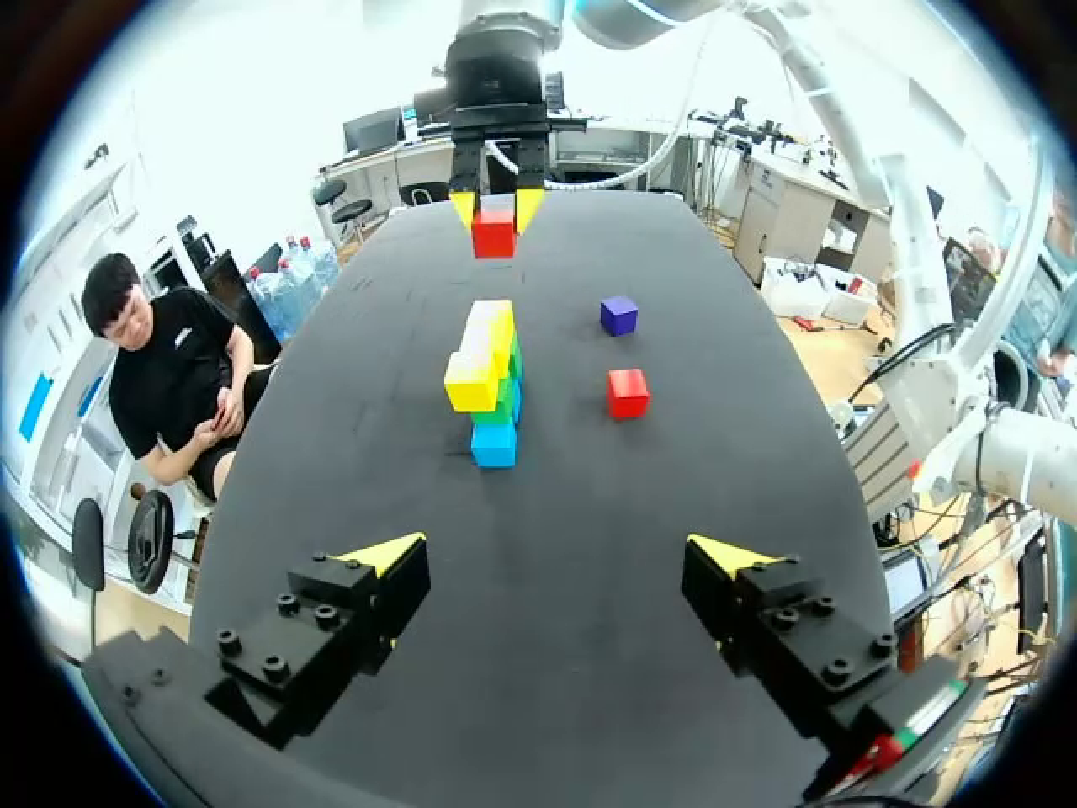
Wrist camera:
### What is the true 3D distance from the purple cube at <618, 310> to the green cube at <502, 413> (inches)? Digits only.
7.1

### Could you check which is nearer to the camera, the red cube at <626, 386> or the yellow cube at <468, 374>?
yellow cube

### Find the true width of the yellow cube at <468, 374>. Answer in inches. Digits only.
1.4

